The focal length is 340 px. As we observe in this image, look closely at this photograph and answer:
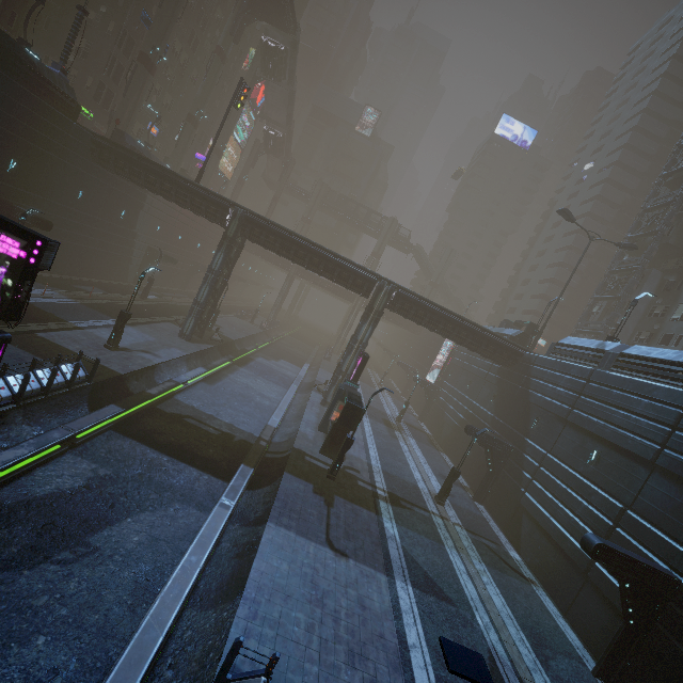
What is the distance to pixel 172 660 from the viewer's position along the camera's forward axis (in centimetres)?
819

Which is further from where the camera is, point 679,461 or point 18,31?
point 18,31

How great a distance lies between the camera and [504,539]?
21.2 m

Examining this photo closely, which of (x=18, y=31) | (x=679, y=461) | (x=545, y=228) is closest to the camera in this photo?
(x=679, y=461)

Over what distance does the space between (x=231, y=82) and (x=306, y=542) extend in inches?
2749

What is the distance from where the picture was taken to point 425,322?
28.9m

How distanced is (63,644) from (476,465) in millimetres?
27239

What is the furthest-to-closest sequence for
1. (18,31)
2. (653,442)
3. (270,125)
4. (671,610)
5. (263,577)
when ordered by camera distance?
(270,125), (18,31), (653,442), (671,610), (263,577)

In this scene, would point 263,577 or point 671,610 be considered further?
point 671,610

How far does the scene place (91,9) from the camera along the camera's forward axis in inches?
1383

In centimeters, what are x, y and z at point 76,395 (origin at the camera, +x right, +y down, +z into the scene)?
(-1179, 240, 1518)

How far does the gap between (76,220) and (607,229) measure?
239 feet

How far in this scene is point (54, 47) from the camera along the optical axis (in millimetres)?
34875

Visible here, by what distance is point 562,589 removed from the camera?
16750 mm

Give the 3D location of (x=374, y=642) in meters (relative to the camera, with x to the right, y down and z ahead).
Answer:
(0.96, 8.86, 10.04)

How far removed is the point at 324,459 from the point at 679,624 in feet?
50.8

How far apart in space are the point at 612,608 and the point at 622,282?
36776mm

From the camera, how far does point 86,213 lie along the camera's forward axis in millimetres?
30031

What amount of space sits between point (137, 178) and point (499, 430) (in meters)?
35.5

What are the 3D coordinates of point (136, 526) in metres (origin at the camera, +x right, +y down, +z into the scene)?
(-6.81, 6.13, 11.31)

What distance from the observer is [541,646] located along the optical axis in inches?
527

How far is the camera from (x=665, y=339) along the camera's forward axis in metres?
33.6

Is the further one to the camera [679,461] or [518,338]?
[518,338]
